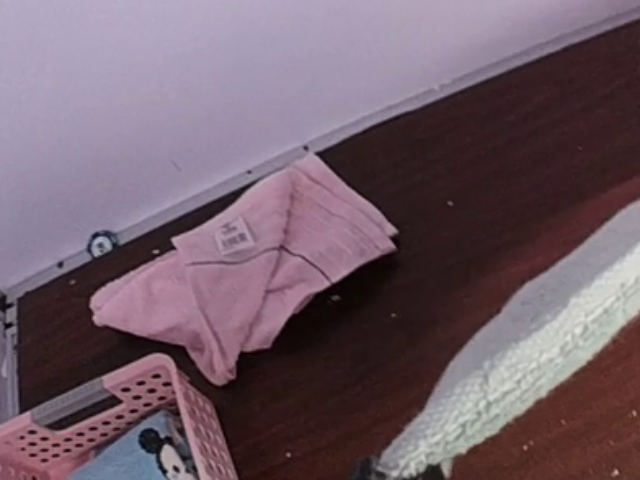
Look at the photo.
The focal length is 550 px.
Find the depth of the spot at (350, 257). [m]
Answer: around 0.469 metres
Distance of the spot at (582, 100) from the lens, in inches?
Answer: around 20.6 inches
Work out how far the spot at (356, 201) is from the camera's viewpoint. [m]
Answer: around 0.518 metres
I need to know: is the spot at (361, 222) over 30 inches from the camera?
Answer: no
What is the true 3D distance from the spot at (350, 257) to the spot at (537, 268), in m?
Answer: around 0.160 metres
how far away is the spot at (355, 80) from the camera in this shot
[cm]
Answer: around 57.4 centimetres
